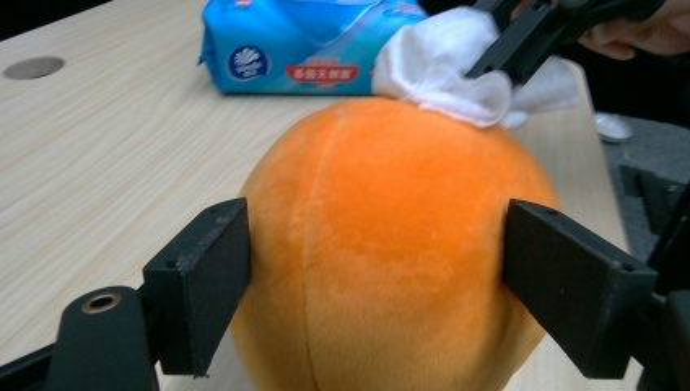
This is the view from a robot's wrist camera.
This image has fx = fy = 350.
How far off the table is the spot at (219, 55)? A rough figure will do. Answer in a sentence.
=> Its height is 4 cm.
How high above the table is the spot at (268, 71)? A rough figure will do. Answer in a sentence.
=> It's 3 cm up.
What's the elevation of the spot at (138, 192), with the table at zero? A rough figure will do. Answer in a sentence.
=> It's 0 cm up.
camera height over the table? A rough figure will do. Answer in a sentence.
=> The camera is at 17 cm.
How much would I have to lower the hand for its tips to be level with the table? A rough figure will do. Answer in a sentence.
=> I'd estimate 8 cm.
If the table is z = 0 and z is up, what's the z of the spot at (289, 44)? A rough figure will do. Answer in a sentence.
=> It's 5 cm up.
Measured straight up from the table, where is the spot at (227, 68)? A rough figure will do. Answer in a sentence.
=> Its height is 3 cm.
